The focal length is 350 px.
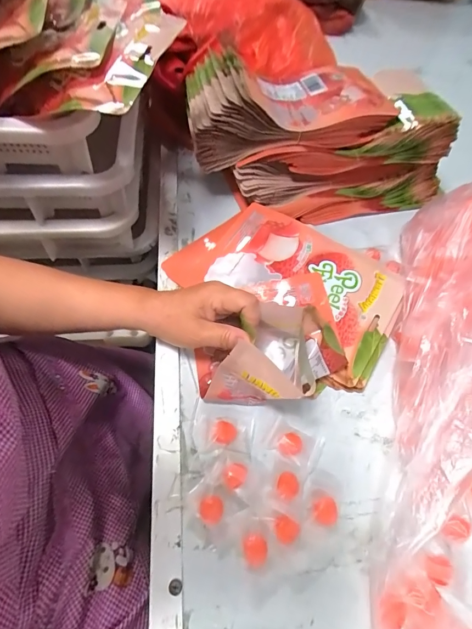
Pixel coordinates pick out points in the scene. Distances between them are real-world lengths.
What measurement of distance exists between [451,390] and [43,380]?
1.313 ft

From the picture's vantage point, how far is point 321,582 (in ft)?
0.912

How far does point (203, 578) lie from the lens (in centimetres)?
27.3

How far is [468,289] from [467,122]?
41.9 centimetres

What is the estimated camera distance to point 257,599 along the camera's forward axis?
269 mm

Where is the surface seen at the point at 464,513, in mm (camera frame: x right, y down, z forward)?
(191, 166, 288)

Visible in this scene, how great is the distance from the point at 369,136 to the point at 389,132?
2.6cm

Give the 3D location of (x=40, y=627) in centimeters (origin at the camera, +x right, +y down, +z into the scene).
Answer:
(-15.9, 25.6, 28.2)

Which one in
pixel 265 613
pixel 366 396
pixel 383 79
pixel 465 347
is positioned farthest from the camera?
pixel 383 79

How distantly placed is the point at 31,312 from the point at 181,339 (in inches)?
6.18

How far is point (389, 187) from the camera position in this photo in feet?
1.649

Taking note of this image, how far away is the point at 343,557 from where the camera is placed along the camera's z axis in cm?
28.6

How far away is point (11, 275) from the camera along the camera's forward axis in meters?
0.343

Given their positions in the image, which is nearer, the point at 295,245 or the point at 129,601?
the point at 129,601

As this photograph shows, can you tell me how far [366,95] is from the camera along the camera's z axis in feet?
1.455

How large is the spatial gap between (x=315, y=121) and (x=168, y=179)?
21.9cm

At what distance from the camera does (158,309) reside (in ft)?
1.097

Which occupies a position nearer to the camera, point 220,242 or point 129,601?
point 129,601

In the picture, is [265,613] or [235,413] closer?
[265,613]

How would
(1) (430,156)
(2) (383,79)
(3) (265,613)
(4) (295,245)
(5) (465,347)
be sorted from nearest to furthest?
(3) (265,613) < (5) (465,347) < (4) (295,245) < (1) (430,156) < (2) (383,79)

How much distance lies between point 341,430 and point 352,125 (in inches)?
14.62

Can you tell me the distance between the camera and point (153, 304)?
0.337 metres

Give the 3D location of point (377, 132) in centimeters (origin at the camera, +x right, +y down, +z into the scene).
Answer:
(18.3, -23.6, 44.7)
